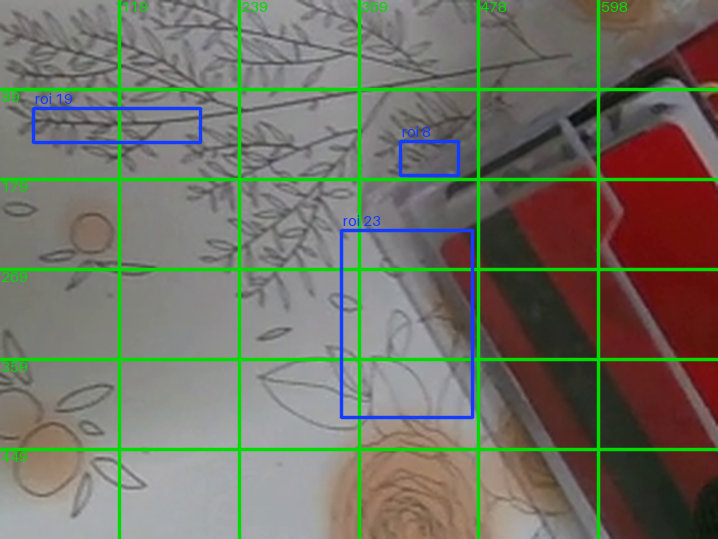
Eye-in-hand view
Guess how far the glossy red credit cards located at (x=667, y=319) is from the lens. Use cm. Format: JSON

{"estimate_cm": 20.5}

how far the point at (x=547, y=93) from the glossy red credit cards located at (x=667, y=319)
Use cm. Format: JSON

{"estimate_cm": 8.0}

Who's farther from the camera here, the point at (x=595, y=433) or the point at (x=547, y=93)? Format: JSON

{"estimate": "point at (x=547, y=93)"}

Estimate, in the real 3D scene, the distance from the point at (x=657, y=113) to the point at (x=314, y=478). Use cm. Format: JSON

{"estimate_cm": 10.0}

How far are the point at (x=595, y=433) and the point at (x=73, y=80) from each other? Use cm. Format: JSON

{"estimate_cm": 13.1}

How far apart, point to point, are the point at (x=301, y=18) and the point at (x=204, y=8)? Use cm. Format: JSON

{"estimate_cm": 2.5}

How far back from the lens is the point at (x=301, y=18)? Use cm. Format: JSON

{"estimate_cm": 22.1}

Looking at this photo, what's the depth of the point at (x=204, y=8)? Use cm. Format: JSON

{"estimate_cm": 20.6}

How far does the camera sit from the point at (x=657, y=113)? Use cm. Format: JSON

{"estimate_cm": 20.3}

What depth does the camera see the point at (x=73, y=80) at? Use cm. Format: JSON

{"estimate_cm": 18.5}

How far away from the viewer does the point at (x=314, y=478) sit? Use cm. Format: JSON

{"estimate_cm": 19.6}

